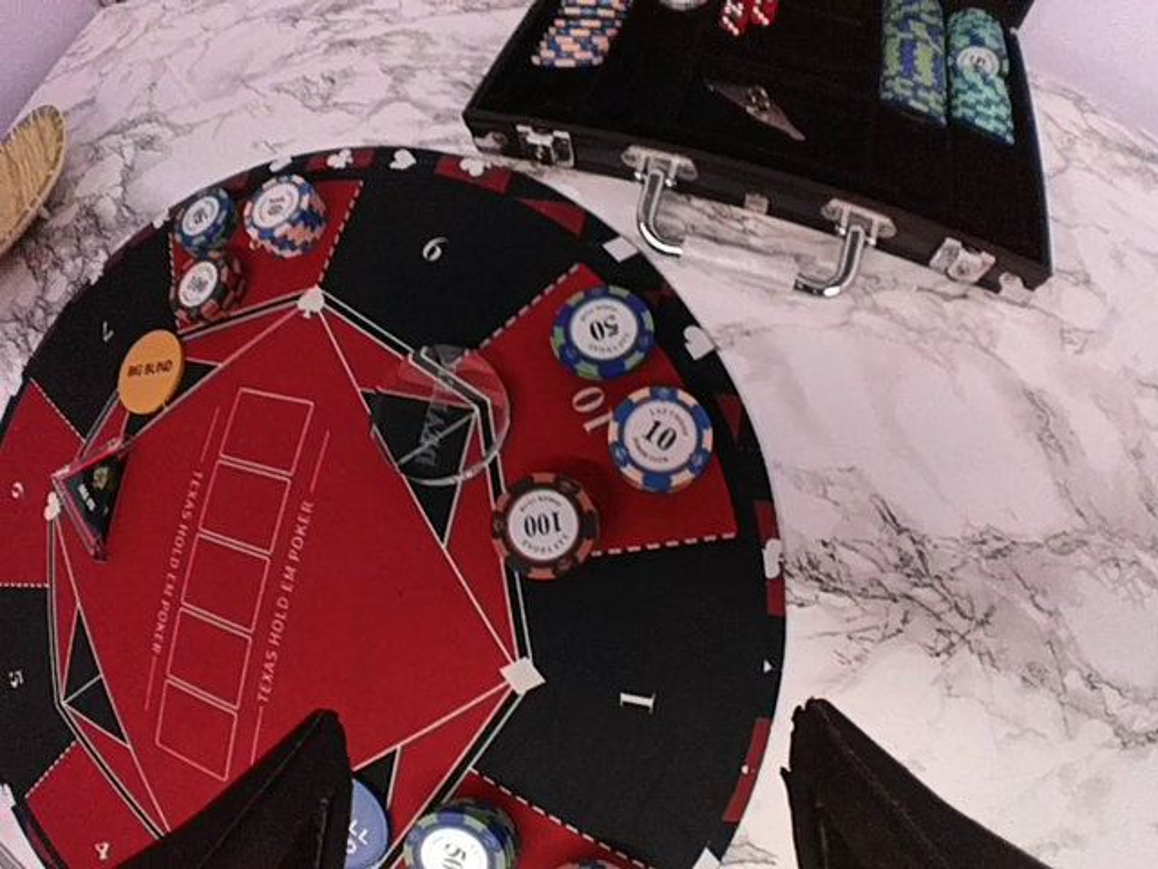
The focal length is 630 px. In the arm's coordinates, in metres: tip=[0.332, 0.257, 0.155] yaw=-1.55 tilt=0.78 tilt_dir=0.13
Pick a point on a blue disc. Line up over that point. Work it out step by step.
Blue disc: at (368, 840)
Spot straight below the gripper: (606, 678)
Gap right in the image ≈ -0.099 m
Gap up in the image ≈ -0.075 m
Image right, in the arm's axes = (cos(yaw), sin(yaw)) = (cos(-1.55), sin(-1.55)) = (0.021, -1.000)
Image up, in the arm's axes = (-sin(yaw), cos(yaw)) = (1.000, 0.021)
Move = gap right · image right + gap up · image up = -0.099 · (0.021, -1.000) + (-0.075) · (1.000, 0.021) = (-0.077, 0.097) m
Target = tip + move = (0.332, 0.257) + (-0.077, 0.097) = (0.255, 0.354) m
Length of the move = √((-0.077)² + 0.097²) = 0.124 m
Already lined up (within 0.02 m)? 0.124 ≥ 0.02, so no
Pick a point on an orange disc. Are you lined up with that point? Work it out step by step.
Orange disc: at (151, 370)
Spot straight below the gripper: (606, 678)
Gap right in the image ≈ -0.242 m
Gap up in the image ≈ 0.143 m
Image right, in the arm's axes = (cos(yaw), sin(yaw)) = (cos(-1.55), sin(-1.55)) = (0.021, -1.000)
Image up, in the arm's axes = (-sin(yaw), cos(yaw)) = (1.000, 0.021)
Move = gap right · image right + gap up · image up = -0.242 · (0.021, -1.000) + 0.143 · (1.000, 0.021) = (0.138, 0.245) m
Target = tip + move = (0.332, 0.257) + (0.138, 0.245) = (0.470, 0.502) m
Length of the move = √(0.138² + 0.245²) = 0.281 m
Lined up (within 0.02 m)? 0.281 ≥ 0.02, so no
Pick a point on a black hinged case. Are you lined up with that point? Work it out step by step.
Black hinged case: at (943, 198)
Spot straight below the gripper: (606, 678)
Gap right in the image ≈ 0.175 m
Gap up in the image ≈ 0.205 m
Image right, in the arm's axes = (cos(yaw), sin(yaw)) = (cos(-1.55), sin(-1.55)) = (0.021, -1.000)
Image up, in the arm's axes = (-sin(yaw), cos(yaw)) = (1.000, 0.021)
Move = gap right · image right + gap up · image up = 0.175 · (0.021, -1.000) + 0.205 · (1.000, 0.021) = (0.209, -0.171) m
Target = tip + move = (0.332, 0.257) + (0.209, -0.171) = (0.541, 0.086) m
Length of the move = √(0.209² + (-0.171)²) = 0.270 m
Lined up (within 0.02 m)? 0.270 ≥ 0.02, so no
